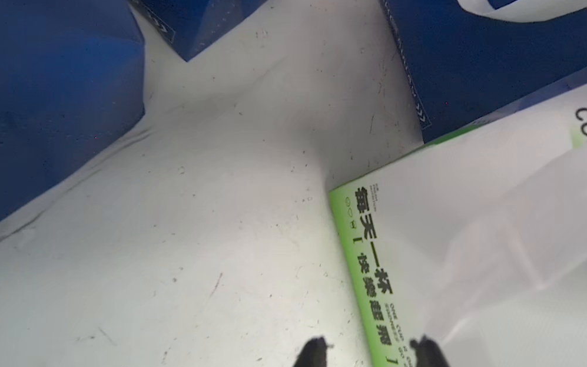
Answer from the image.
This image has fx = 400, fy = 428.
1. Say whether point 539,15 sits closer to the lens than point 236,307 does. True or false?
true
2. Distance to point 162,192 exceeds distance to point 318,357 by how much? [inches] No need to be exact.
6 inches more distance.
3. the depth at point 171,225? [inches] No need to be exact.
Its depth is about 10 inches.
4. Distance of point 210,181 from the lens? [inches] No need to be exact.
It's 10 inches away.
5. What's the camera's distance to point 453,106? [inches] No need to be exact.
About 11 inches.
